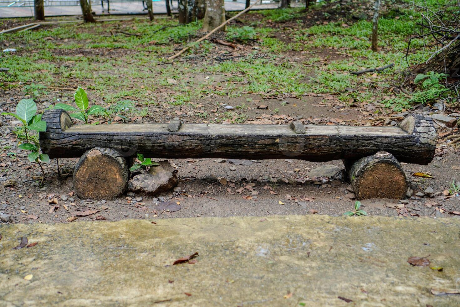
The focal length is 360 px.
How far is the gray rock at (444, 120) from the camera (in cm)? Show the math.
Edge pixels: (431, 116), (456, 123)
Physical size ≈ 40.6 cm
Size in pixels = √((456 − 431)² + (123 − 116)²) = 26 px
Depth = focal length × physical size / size in pixels = 360 × 40.6 / 26 = 562.2 cm
